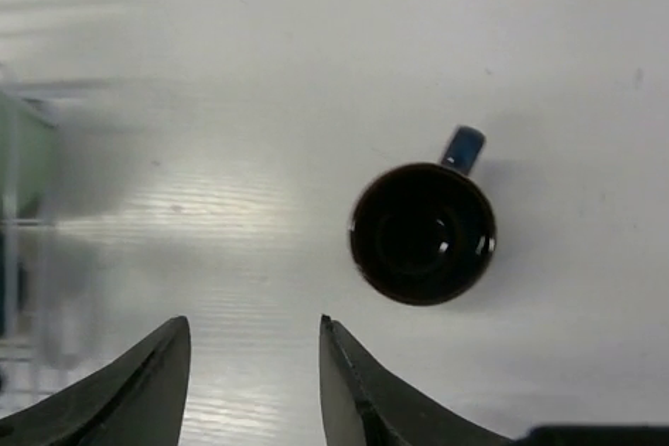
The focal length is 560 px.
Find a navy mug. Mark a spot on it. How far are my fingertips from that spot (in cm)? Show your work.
Where the fingertips would meet: at (251, 333), depth ≈ 14.9 cm
Navy mug: at (423, 231), depth ≈ 31.4 cm
Ahead = object depth - fingertip depth = 31.4 - 14.9 = 16.5 cm
Right of the fingertips ≈ 9.1 cm
Down from the fingertips ≈ -3.7 cm
Distance = √(ahead² + right² + down²) = √(16.5² + 9.1² + (-3.7)²) = 19.2 cm
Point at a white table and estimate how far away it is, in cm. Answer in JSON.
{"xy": [600, 55], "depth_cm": 30.7}
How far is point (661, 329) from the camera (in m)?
0.300
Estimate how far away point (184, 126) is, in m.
0.352
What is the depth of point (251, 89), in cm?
34.4
